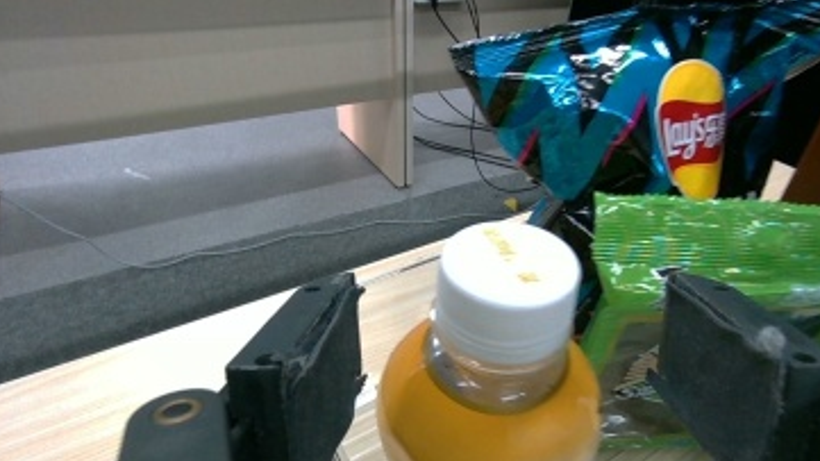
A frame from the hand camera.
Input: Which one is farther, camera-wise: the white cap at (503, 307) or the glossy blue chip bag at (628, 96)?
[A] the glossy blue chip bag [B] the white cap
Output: [A] the glossy blue chip bag
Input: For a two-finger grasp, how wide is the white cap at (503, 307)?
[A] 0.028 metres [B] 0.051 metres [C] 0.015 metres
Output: [A] 0.028 metres
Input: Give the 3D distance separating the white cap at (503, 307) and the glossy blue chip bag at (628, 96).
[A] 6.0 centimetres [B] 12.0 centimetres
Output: [B] 12.0 centimetres
